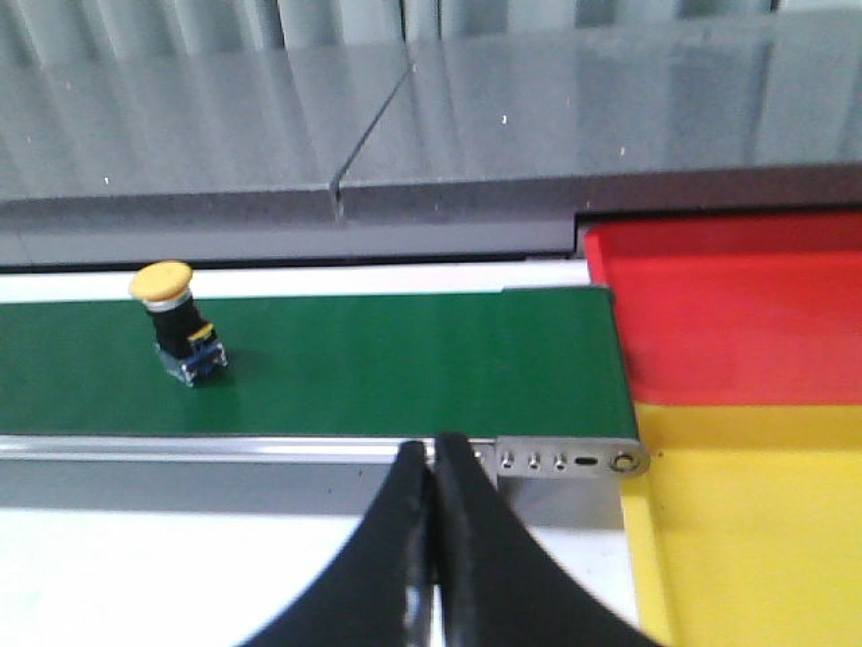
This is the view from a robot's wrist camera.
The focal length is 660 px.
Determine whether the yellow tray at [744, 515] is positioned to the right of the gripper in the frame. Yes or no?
yes
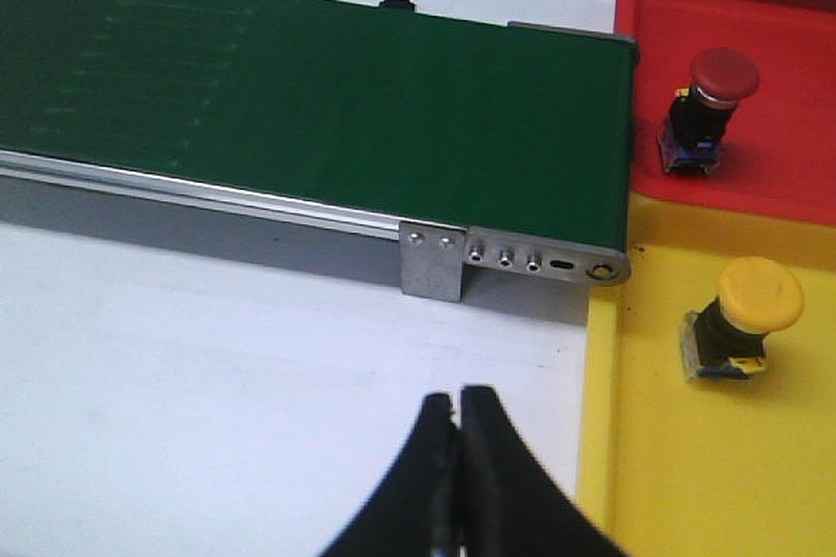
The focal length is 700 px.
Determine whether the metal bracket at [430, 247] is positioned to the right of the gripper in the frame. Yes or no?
no
